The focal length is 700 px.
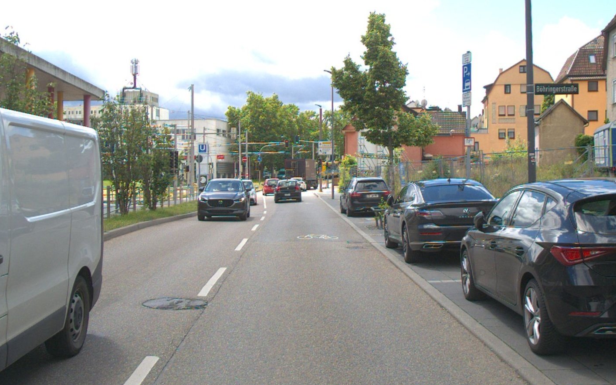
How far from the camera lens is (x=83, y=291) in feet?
19.5

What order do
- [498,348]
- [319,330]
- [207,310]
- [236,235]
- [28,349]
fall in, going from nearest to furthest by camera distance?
[28,349], [498,348], [319,330], [207,310], [236,235]

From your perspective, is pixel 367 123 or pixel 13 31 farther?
pixel 367 123

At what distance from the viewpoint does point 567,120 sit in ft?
176

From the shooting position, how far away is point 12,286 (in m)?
4.46

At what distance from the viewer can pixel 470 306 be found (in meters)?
8.50

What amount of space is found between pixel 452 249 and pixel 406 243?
4.12 feet

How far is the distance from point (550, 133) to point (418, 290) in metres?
48.0

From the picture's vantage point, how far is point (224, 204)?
25.8 meters

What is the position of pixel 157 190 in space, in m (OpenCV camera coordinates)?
(-5.73, -0.10, 26.73)

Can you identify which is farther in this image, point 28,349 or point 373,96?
point 373,96

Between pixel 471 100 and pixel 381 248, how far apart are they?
4.08 m

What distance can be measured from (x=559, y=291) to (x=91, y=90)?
25.4 metres

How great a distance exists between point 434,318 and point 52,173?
14.9ft

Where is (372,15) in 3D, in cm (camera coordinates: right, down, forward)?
(190, -501, 2067)

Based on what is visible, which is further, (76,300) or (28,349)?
(76,300)

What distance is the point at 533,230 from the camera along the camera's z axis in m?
6.52

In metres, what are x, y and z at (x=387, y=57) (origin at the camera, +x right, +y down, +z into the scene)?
(2.24, -3.63, 19.73)

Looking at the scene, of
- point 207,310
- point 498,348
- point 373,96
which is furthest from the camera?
point 373,96

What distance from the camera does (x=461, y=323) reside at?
7.62 meters

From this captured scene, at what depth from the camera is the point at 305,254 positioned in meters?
14.1

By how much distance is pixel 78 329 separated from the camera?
6.18 metres

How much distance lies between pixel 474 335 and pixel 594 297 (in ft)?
5.98
